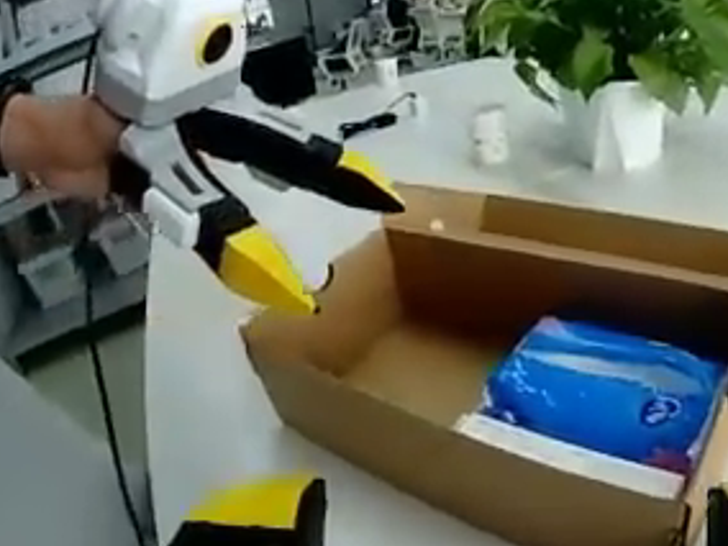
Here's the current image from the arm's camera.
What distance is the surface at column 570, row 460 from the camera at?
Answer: approximately 22.6 centimeters
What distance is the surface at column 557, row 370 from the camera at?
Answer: approximately 29.0 centimeters
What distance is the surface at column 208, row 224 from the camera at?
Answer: approximately 23.8 centimeters
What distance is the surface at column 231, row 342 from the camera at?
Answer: approximately 52.0 centimeters
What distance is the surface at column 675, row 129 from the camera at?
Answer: approximately 76.8 centimeters
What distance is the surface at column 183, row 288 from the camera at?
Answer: approximately 65.5 centimeters
